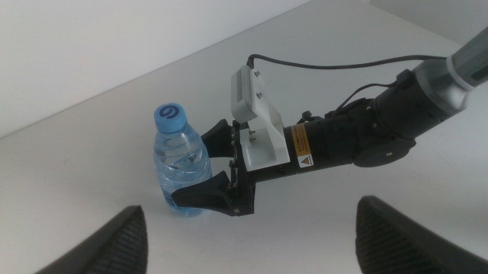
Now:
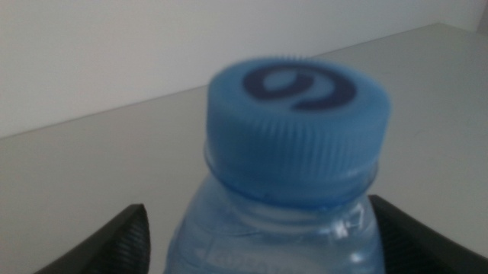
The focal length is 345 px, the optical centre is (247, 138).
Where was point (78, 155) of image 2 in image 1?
[109, 119]
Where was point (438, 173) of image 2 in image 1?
[291, 105]
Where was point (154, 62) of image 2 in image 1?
[137, 58]
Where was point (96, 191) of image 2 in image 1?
[123, 136]
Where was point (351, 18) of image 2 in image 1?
out of view
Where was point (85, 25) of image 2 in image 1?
[96, 49]
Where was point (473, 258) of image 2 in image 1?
on the gripper
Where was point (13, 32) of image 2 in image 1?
[62, 61]
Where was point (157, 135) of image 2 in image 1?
[146, 102]
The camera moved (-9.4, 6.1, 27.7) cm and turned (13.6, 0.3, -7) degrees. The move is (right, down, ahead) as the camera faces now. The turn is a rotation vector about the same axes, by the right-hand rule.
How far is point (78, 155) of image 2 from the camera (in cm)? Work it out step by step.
Same point in image 1: (109, 119)
Lens distortion: small
With the camera's turn undone = (109, 119) rotated by (-13.6, -0.3, 7) degrees = (104, 184)
Parallax in y = 184 - 155 = 29 px
Pixels from centre = 184 - 138 = 46 px
Depth = (focal length * move down - pixels from centre * move ahead) / parallax = (345 * 6.1 - 46 * 27.7) / 29 = (2104.5 - 1274.2) / 29 = 830.3 / 29 = 28.6 cm
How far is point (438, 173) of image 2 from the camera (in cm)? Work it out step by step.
Same point in image 1: (291, 105)
Lens distortion: small
With the camera's turn undone = (291, 105) rotated by (-13.6, -0.3, 7) degrees = (288, 193)
Parallax in x = 288 - 438 = -150 px
Pixels from centre = 288 - 247 = 41 px
Depth = (focal length * move right - pixels from centre * move ahead) / parallax = (345 * (-9.4) - 41 * 27.7) / (-150) = (-3243 - 1135.7) / (-150) = -4378.7 / (-150) = 29.2 cm
